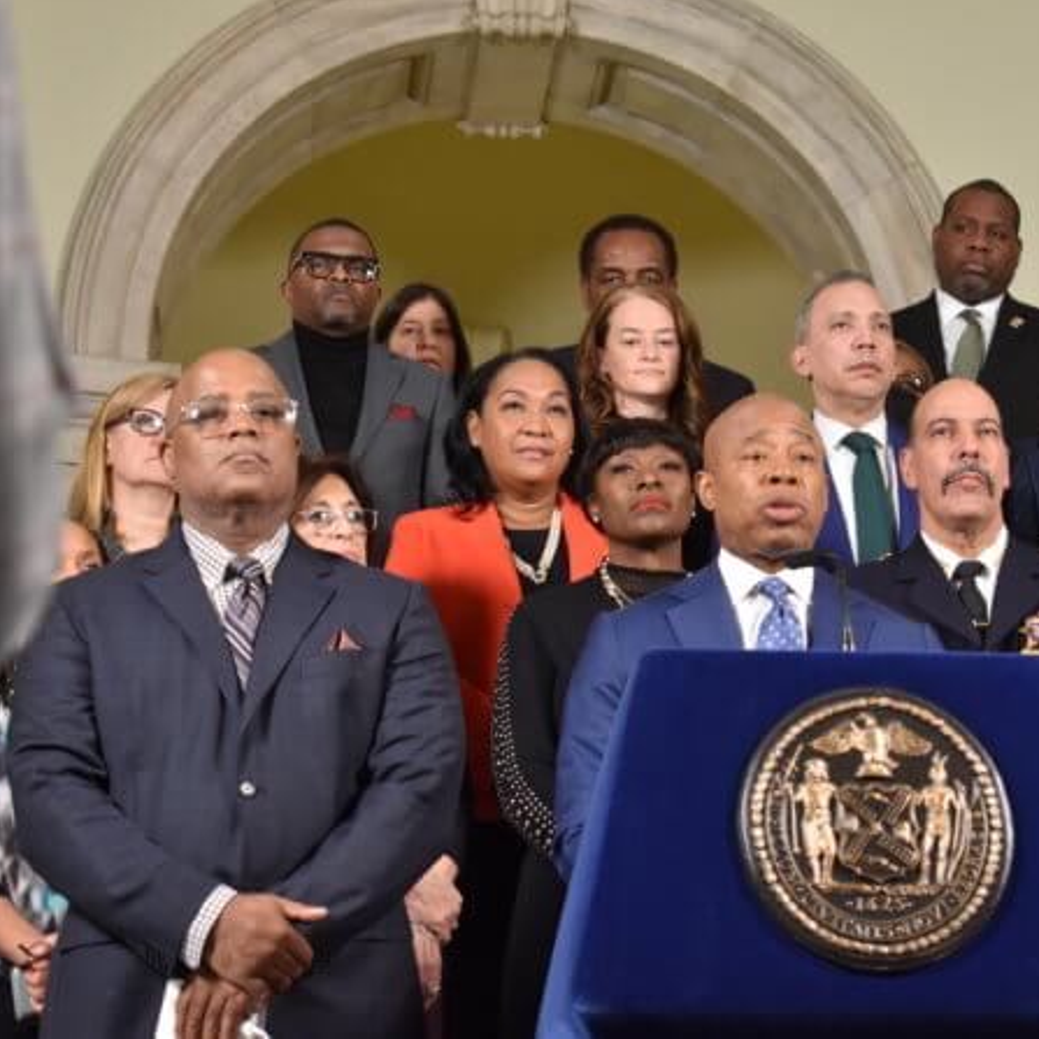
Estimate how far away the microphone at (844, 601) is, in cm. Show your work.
Edges: (783, 553), (856, 647)
Actual size across the line of sight ≈ 13.9 cm
Size in pixels = √((856 − 783)² + (647 − 553)²) = 119 px
Focal length ≈ 2720 px
Distance from the camera = focal length × actual size ÷ size in pixels = 2720 × 13.9 ÷ 119 = 317.7 cm
